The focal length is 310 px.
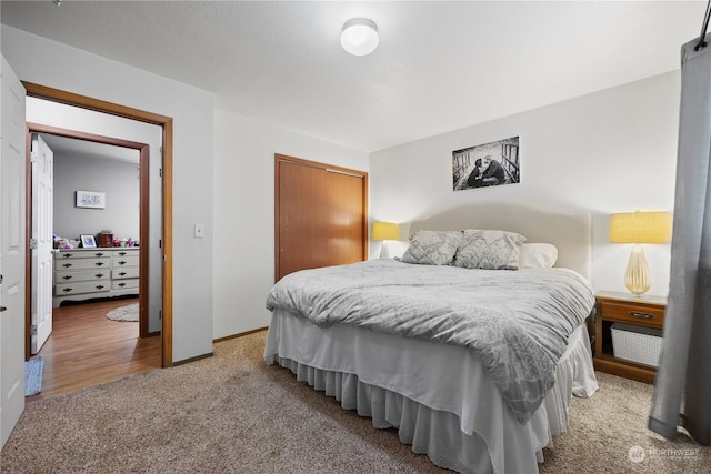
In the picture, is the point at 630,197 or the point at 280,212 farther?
the point at 280,212

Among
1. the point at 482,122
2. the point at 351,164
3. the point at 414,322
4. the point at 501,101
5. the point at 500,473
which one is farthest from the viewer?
the point at 351,164

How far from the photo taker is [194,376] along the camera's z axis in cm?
232

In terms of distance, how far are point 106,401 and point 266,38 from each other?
253 cm

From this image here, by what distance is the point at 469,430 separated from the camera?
48.3 inches

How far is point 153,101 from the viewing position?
2.46 m

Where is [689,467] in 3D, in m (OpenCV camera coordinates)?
(1.48, 1.03, 1.38)

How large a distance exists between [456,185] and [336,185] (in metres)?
1.57

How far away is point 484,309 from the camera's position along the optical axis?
134cm

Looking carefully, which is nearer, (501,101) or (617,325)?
(617,325)

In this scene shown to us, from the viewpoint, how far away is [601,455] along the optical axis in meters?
1.45

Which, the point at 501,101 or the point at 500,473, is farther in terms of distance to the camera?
the point at 501,101

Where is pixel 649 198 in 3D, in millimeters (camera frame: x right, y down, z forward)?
(2370, -314, 2512)

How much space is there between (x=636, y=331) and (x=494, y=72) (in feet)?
7.22

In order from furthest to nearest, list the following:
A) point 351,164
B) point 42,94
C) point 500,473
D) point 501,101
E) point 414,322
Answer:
point 351,164
point 501,101
point 42,94
point 414,322
point 500,473

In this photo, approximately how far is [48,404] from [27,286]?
1.34 metres

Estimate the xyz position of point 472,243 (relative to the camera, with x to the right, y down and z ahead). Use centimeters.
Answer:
(112, 6, 298)

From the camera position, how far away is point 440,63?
7.55ft

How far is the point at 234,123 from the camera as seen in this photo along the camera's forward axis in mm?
3291

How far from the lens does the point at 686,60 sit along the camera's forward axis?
1635mm

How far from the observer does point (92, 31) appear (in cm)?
196

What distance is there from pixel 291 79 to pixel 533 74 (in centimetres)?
194

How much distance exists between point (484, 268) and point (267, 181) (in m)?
2.47
